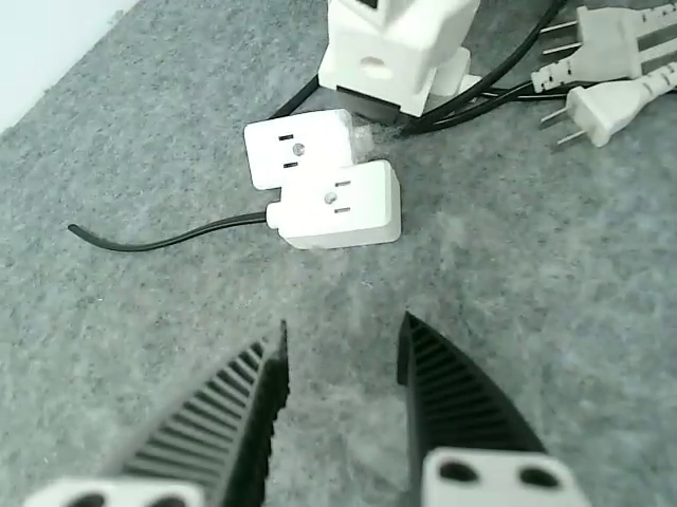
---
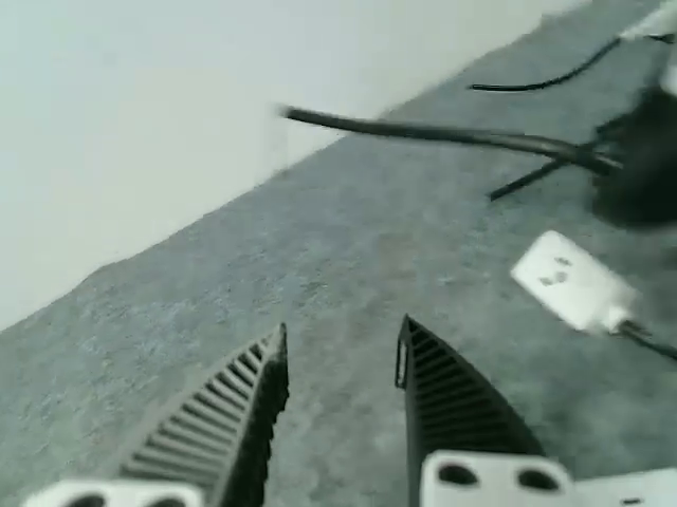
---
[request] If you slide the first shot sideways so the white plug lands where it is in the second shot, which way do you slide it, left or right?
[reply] Right.
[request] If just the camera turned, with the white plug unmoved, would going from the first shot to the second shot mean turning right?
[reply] No.
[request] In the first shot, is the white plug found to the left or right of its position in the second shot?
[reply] Left.
